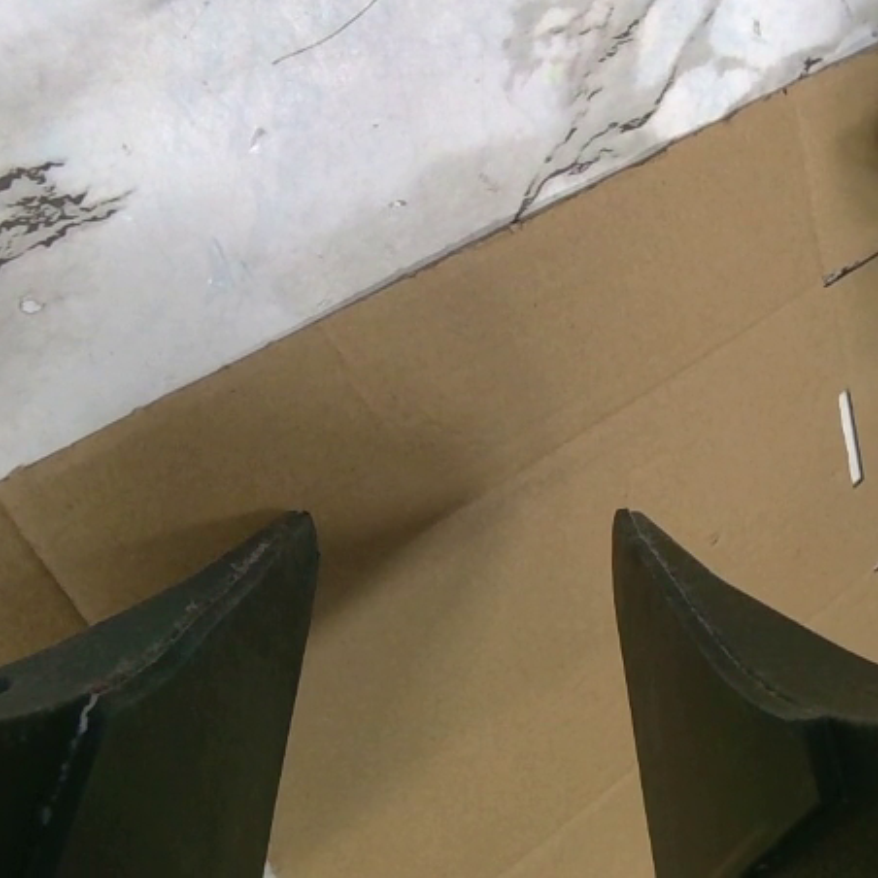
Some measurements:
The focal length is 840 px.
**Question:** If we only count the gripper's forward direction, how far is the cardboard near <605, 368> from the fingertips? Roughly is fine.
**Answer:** 4 cm.

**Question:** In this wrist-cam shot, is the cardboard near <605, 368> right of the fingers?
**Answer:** Yes.

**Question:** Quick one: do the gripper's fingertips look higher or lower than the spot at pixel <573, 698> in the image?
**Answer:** Higher.

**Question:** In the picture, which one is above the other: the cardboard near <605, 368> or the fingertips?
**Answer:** The cardboard near <605, 368>.

